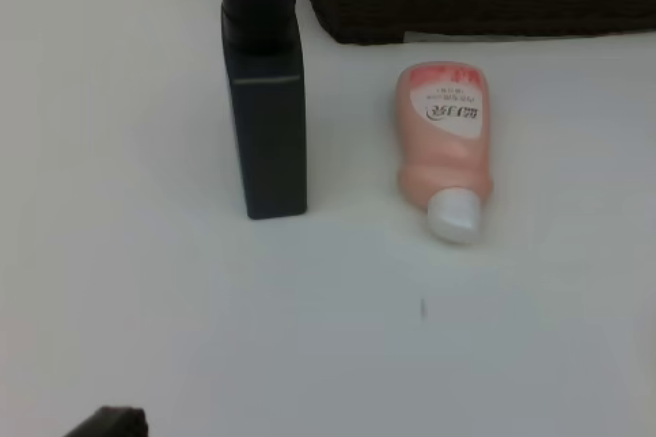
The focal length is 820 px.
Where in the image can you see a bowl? I can't find the bowl in this picture.
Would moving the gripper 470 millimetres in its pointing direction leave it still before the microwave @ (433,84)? No microwave in view, so I can't say.
